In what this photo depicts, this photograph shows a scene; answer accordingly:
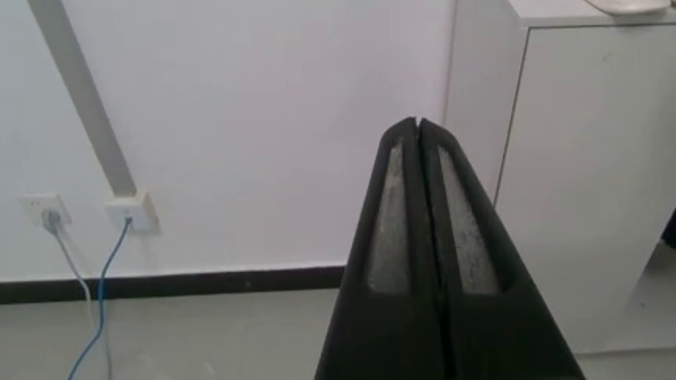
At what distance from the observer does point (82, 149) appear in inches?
28.64

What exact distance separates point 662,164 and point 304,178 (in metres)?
0.473

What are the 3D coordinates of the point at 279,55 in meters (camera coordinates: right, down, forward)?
(-0.074, -0.169, 0.644)

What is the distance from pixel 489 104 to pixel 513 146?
60 millimetres

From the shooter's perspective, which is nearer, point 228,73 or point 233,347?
point 228,73

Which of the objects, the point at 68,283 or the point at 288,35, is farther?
the point at 68,283

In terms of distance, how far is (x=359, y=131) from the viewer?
0.721 metres

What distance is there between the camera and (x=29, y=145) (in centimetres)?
72.4

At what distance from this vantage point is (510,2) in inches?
15.51

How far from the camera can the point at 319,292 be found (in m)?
0.935

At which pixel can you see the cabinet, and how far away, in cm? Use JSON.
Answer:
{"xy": [613, 168], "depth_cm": 48.3}

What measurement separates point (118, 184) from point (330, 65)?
0.356 metres

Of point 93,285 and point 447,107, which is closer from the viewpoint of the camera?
point 447,107

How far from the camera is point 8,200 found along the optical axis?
2.590 feet

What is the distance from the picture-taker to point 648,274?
806mm

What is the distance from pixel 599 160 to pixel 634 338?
0.417 m

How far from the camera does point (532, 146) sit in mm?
456

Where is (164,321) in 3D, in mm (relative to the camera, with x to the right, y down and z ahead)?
(-295, 222, 913)
